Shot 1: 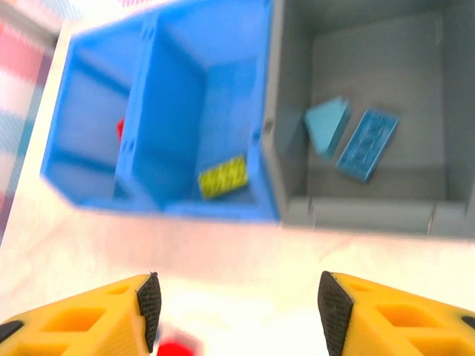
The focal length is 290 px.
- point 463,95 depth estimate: 233 millimetres
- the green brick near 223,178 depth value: 352 millimetres
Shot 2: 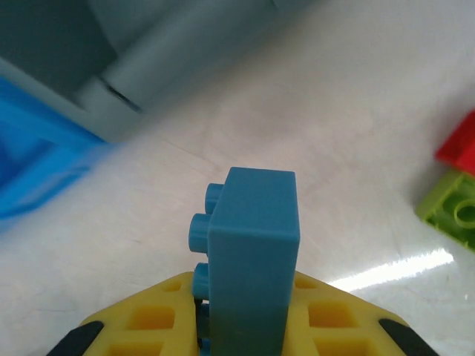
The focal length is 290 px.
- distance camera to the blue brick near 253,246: 58 millimetres
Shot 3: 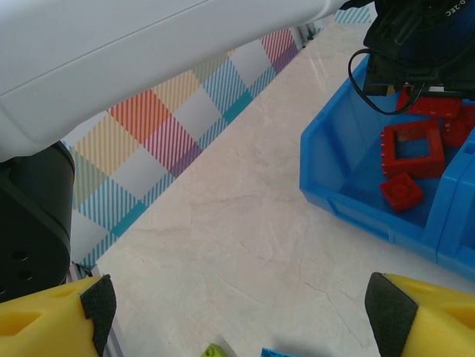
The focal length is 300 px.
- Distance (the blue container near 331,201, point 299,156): 150 millimetres
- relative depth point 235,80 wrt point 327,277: 331 millimetres
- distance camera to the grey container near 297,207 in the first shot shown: 262 millimetres
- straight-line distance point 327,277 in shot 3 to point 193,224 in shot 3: 236 millimetres
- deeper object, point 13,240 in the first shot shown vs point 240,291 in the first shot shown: point 13,240 in the first shot shown
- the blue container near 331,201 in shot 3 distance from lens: 329 millimetres
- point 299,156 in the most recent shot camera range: 467 millimetres
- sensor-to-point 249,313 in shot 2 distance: 67 millimetres
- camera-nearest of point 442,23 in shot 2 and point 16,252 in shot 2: point 442,23 in shot 2
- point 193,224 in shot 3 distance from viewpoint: 490 millimetres
